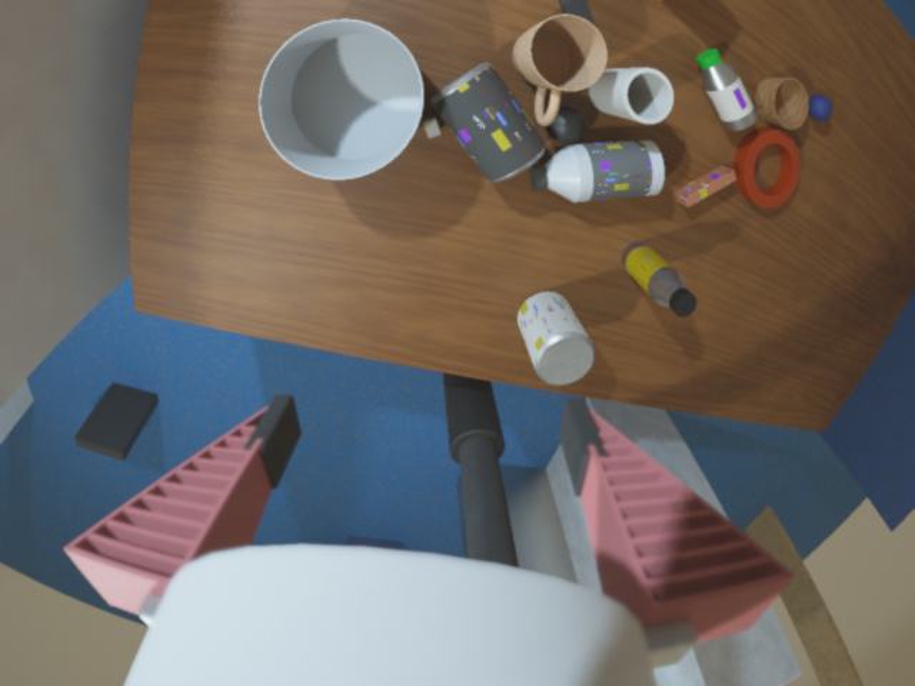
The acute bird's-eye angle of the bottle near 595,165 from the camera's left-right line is 8°.
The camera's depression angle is 57°.
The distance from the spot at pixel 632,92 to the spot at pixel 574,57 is 8 cm.
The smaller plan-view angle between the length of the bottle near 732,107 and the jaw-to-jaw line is 49°.
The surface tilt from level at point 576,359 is 0°.
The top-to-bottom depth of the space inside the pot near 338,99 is 10 cm.
